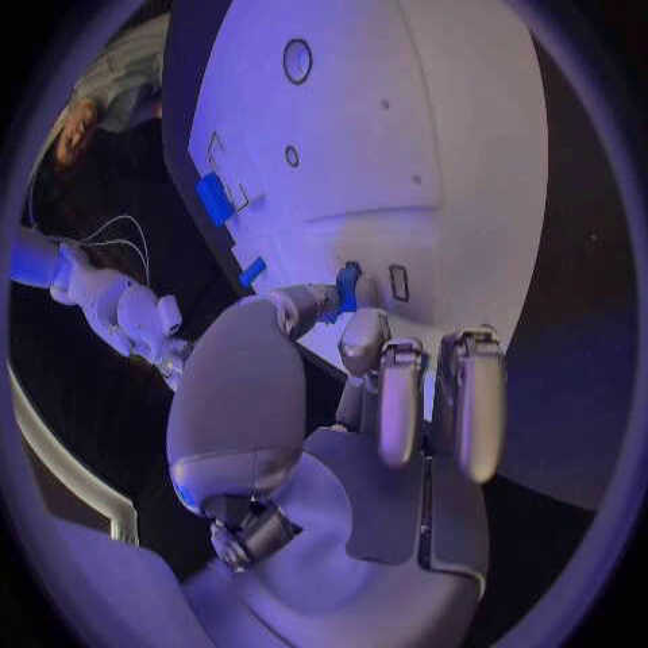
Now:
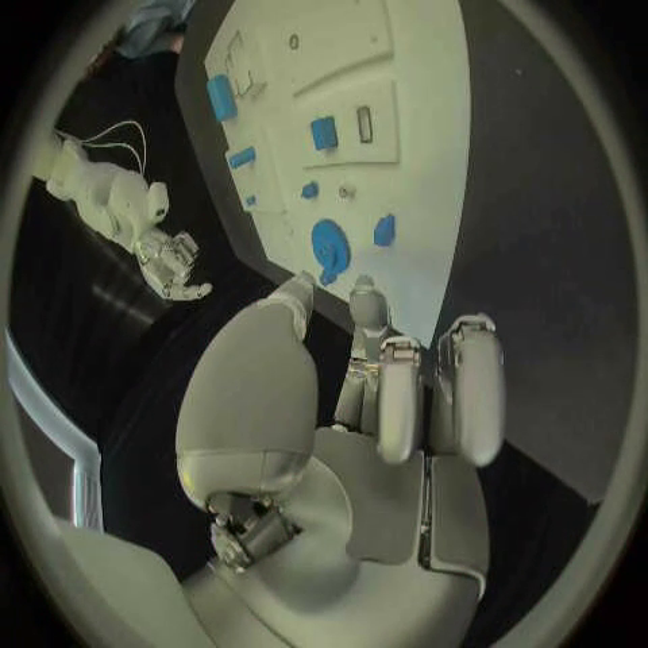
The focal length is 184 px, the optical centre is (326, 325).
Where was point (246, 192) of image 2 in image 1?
[261, 289]
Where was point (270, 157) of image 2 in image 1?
[284, 271]
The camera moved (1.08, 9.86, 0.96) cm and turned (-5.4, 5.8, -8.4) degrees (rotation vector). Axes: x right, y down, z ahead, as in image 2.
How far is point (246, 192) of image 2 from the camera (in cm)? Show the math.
Same point in image 1: (261, 289)
Lens distortion: too large to triangulate
Depth ~ 28.9 cm
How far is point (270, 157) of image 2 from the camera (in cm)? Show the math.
Same point in image 1: (284, 271)
Lens distortion: too large to triangulate
Depth ~ 20.2 cm
